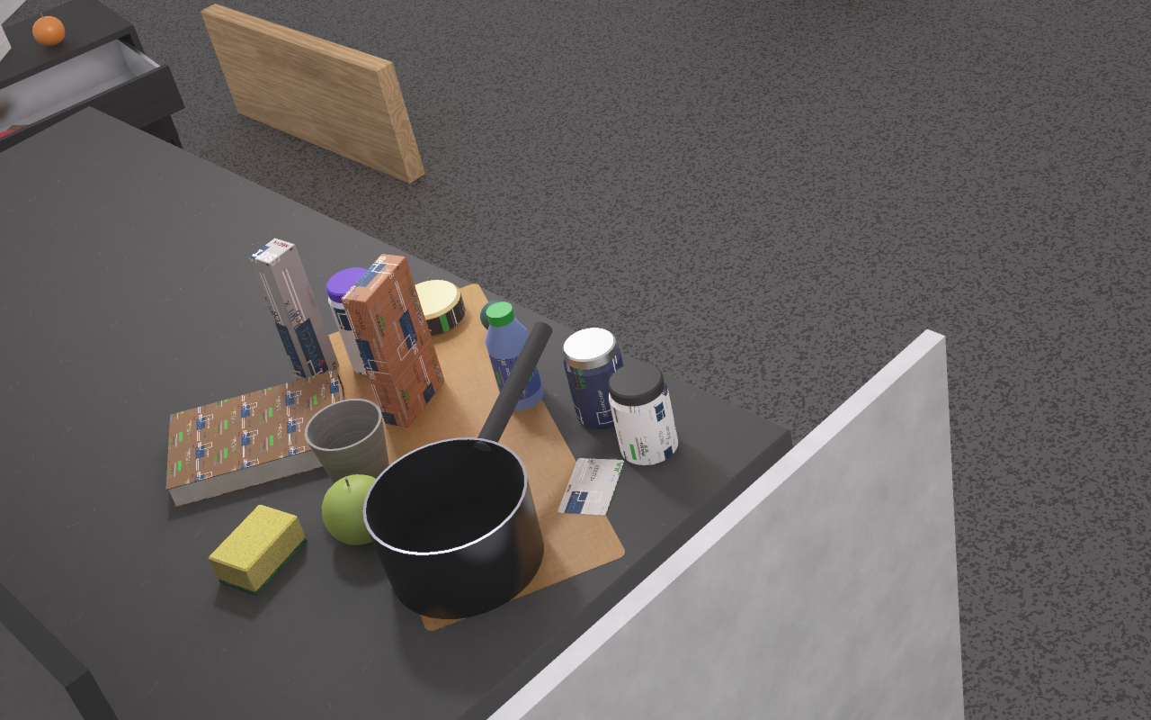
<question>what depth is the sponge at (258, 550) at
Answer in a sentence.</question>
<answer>Along the camera's viewing axis, the sponge at (258, 550) is 155 cm out.</answer>
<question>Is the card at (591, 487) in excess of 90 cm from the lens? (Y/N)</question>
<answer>Y</answer>
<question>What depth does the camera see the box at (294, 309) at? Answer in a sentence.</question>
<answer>Seen from the camera, the box at (294, 309) lies at a depth of 177 cm.</answer>
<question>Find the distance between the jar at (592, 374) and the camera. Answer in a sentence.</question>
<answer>The jar at (592, 374) appears at a camera distance of 161 cm.</answer>
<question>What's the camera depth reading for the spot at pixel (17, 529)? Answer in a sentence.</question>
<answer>The spot at pixel (17, 529) has a depth from the camera of 173 cm.</answer>
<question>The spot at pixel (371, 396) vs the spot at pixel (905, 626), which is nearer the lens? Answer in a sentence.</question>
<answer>In the comparison between the spot at pixel (371, 396) and the spot at pixel (905, 626), the closer to the camera is the spot at pixel (905, 626).</answer>
